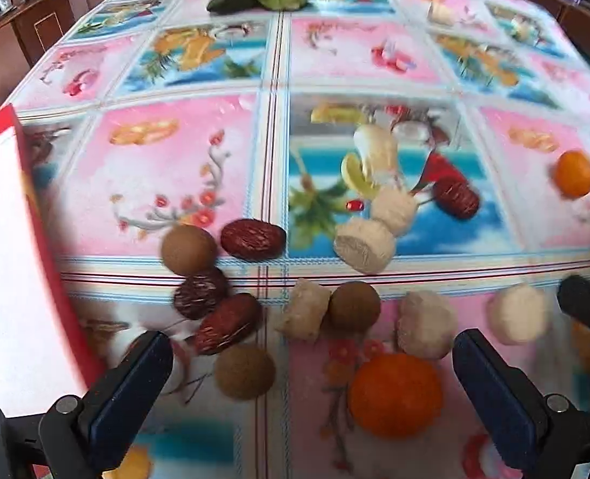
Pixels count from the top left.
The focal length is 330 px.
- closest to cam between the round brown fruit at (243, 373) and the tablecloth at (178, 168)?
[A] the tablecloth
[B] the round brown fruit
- B
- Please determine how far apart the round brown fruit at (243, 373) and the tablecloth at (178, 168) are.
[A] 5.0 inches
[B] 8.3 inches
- A
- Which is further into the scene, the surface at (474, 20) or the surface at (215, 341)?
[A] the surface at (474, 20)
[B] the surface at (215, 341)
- A
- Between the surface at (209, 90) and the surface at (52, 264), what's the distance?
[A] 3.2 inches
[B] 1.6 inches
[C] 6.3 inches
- C
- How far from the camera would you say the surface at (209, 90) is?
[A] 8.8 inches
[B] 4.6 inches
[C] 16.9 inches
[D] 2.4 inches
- A
